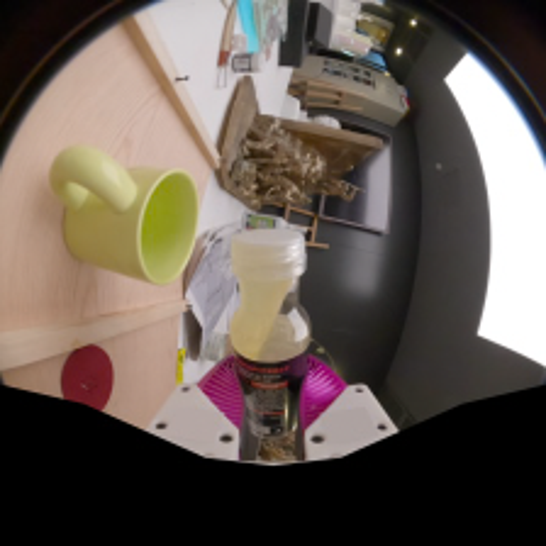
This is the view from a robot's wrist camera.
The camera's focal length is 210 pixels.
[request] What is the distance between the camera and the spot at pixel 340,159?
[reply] 60.6 cm
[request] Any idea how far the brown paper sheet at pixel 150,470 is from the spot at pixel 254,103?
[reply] Can't see any brown paper sheet
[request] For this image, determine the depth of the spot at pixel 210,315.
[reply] 51.7 cm
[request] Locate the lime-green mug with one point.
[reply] 135,215
